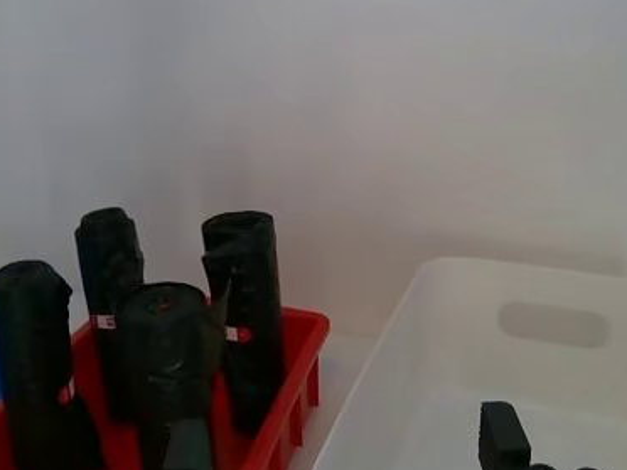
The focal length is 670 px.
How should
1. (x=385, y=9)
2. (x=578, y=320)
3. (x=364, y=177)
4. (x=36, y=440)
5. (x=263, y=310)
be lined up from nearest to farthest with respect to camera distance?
1. (x=36, y=440)
2. (x=263, y=310)
3. (x=578, y=320)
4. (x=385, y=9)
5. (x=364, y=177)

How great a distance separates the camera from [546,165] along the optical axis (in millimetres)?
509

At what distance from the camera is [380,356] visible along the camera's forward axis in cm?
38.1

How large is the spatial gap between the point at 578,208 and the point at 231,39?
311mm

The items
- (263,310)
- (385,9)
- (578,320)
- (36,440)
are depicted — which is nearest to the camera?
(36,440)

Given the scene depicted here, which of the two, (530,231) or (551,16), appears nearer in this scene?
(551,16)

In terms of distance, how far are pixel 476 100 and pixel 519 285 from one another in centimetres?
14.5

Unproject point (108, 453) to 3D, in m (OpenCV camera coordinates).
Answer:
(-0.144, 0.154, 0.471)

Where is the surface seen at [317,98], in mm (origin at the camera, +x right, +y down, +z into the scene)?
(4, -112, 544)

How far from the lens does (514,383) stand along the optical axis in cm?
50.1

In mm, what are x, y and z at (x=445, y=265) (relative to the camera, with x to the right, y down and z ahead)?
(98, 22, 489)

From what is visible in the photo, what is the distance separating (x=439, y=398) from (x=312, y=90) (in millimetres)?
265

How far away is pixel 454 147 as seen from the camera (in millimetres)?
526

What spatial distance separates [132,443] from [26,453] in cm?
10.5

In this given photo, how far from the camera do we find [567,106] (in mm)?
489

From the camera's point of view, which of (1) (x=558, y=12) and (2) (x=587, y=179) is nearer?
(1) (x=558, y=12)

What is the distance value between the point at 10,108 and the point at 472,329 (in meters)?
0.471

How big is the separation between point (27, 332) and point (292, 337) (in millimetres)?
204

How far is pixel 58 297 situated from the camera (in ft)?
1.193

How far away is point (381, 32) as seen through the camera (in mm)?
509

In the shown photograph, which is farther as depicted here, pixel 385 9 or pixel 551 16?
pixel 385 9

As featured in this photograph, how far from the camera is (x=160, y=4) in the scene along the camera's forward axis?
55.3 centimetres

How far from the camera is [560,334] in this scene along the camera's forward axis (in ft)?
1.573
